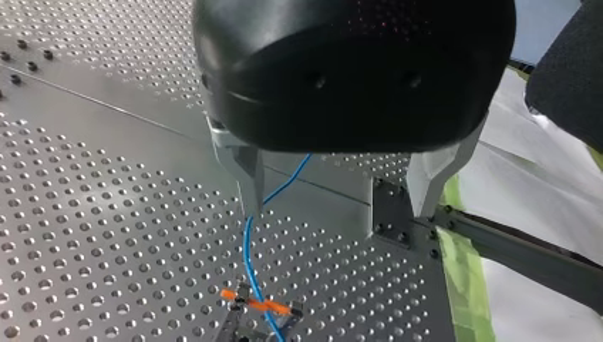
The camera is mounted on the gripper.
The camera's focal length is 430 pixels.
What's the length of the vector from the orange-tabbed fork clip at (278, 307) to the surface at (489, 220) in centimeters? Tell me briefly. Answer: The distance is about 47.7 centimetres.
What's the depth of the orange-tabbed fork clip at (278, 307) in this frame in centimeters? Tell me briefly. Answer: 20.2 centimetres from the camera.
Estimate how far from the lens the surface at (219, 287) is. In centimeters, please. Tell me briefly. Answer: Roughly 37.9 centimetres from the viewpoint.
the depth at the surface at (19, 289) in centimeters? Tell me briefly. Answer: The depth is 31.8 centimetres.
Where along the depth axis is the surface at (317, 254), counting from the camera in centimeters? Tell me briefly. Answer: It's about 44.3 centimetres away.
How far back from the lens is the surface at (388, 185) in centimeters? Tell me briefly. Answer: 55.9 centimetres or so.
